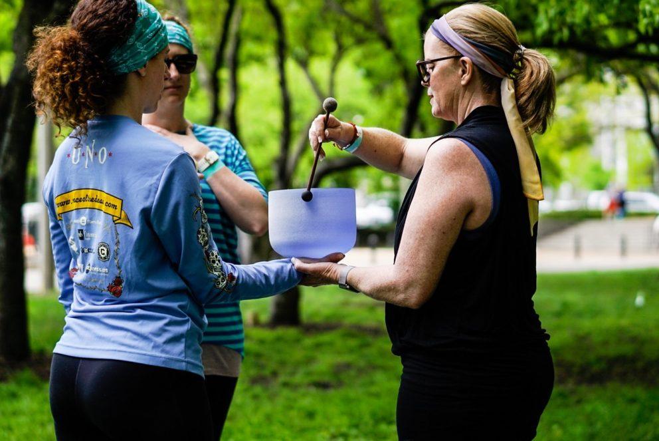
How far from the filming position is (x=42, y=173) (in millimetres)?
13453

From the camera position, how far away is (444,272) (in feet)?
7.29

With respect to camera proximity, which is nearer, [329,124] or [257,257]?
[329,124]

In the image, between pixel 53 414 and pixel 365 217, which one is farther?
pixel 365 217

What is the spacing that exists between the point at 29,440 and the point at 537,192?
4.20 m

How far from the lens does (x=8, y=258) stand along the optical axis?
7.28 meters

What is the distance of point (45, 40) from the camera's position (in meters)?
2.11

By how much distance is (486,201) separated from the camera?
7.13 ft

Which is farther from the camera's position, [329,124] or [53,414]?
[329,124]

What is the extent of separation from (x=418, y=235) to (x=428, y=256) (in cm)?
7

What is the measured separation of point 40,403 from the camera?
606 centimetres

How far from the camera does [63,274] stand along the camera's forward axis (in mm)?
2326

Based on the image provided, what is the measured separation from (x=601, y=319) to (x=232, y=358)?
10.1 meters

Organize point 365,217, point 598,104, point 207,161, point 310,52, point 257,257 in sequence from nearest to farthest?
point 207,161 < point 257,257 < point 310,52 < point 598,104 < point 365,217

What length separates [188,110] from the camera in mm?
20406

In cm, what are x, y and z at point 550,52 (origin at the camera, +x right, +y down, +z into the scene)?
(252, -192, 873)

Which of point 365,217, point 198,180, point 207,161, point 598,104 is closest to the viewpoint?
point 198,180

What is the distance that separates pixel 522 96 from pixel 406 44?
31.5ft

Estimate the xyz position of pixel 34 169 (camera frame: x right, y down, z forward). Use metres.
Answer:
(-11.59, -2.01, 30.06)

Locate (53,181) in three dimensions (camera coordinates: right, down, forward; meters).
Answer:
(-0.79, -0.11, 2.19)

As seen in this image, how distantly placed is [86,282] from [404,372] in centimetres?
98

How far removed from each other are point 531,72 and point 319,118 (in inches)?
30.1

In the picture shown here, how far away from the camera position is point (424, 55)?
2395mm
